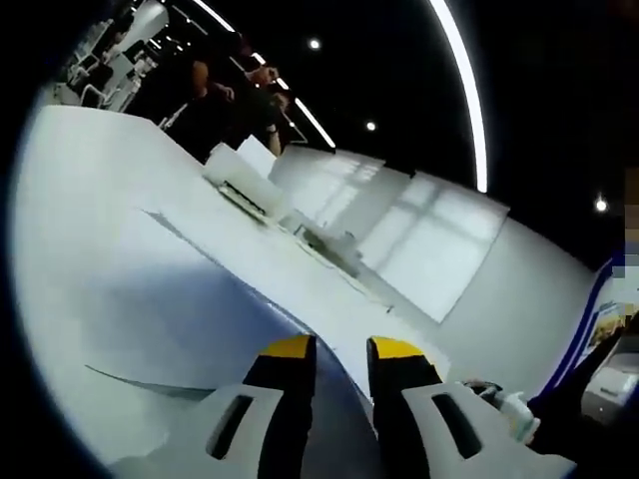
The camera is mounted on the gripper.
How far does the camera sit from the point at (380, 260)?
9.4 ft.
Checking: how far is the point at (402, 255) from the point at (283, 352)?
9.2 ft.
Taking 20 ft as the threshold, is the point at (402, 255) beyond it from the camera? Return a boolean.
False
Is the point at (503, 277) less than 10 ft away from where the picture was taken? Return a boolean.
True
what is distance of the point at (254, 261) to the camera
1.2 ft.
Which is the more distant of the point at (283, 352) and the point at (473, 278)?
The point at (473, 278).
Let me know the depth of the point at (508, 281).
5.9 ft.
